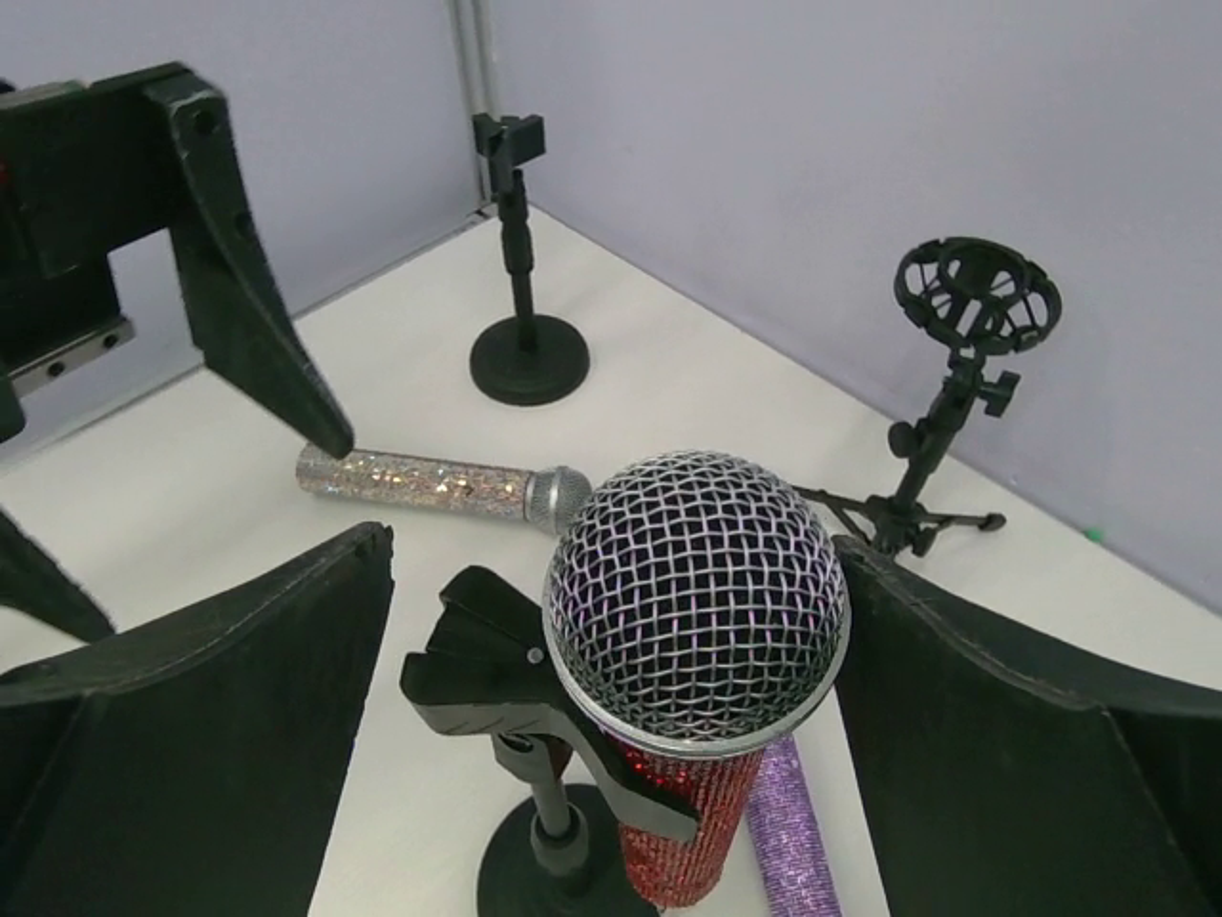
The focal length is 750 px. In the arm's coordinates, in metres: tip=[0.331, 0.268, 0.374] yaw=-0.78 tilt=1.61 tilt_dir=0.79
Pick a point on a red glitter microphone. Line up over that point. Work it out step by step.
Red glitter microphone: at (697, 595)
Where the gripper would land: (599, 547)
Error right in the image ≈ 0.016 m
Error up in the image ≈ -0.022 m
Image right, in the arm's axes = (cos(yaw), sin(yaw)) = (cos(-0.78), sin(-0.78)) = (0.711, -0.703)
Image up, in the arm's axes = (-sin(yaw), cos(yaw)) = (0.703, 0.711)
Move = error right × image right + error up × image up = 0.016 × (0.711, -0.703) + (-0.022) × (0.703, 0.711) = (-0.004, -0.027) m
Goal = tip + move = (0.331, 0.268) + (-0.004, -0.027) = (0.327, 0.241) m
Distance to move = √((-0.004)² + (-0.027)²) = 0.027 m
Lined up before moving (within 0.02 m)? 0.027 ≥ 0.02, so no
